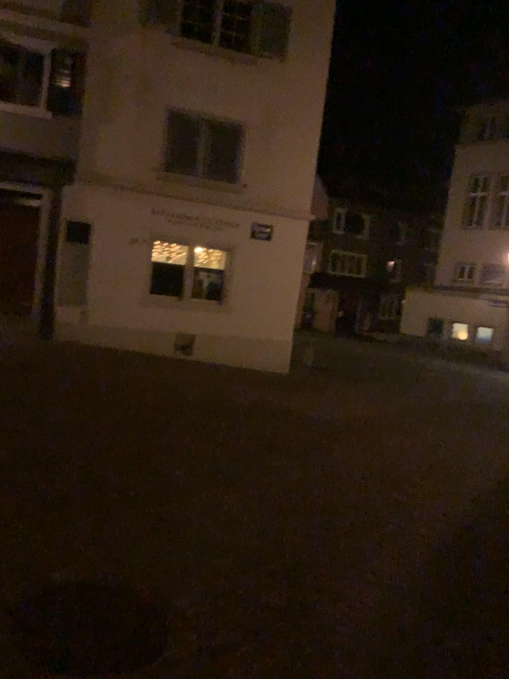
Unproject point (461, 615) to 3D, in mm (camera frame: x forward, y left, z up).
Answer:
(3414, -1251, -1705)

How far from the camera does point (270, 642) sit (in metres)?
2.79

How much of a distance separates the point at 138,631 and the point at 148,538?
95 centimetres

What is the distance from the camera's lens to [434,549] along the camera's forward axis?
14.3 ft

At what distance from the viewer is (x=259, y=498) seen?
4676 millimetres

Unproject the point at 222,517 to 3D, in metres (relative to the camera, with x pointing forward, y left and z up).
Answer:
(4.17, 0.23, -1.36)

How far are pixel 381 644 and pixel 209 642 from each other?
0.95m

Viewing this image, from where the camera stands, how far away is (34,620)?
8.48 ft

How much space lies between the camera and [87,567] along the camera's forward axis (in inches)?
123

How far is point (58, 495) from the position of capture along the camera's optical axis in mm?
3953

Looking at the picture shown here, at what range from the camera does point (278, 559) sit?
12.1ft

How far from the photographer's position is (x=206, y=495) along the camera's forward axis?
450 centimetres

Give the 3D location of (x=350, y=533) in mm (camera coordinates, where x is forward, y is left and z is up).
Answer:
(4359, -741, -1545)

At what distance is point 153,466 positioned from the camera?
16.0 ft
